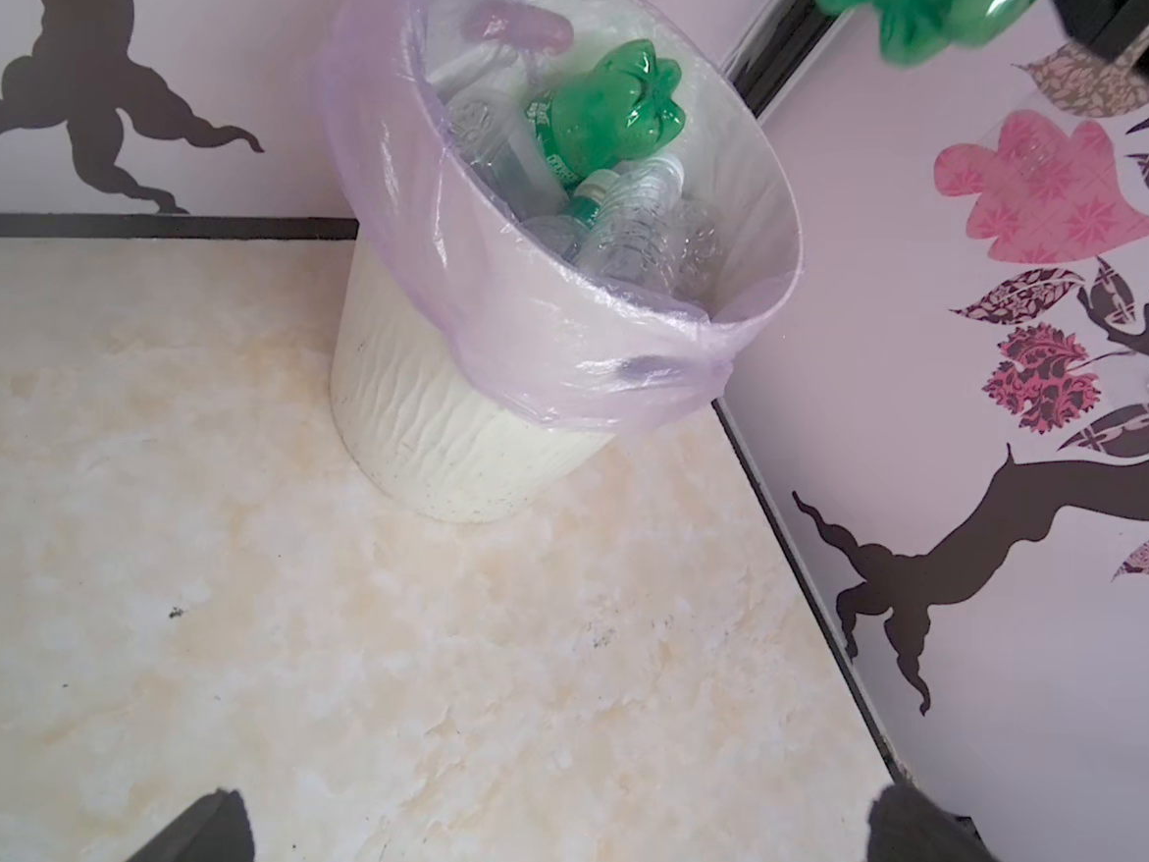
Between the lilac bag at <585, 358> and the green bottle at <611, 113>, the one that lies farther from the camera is the green bottle.
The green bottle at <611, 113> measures 0.061 metres across.
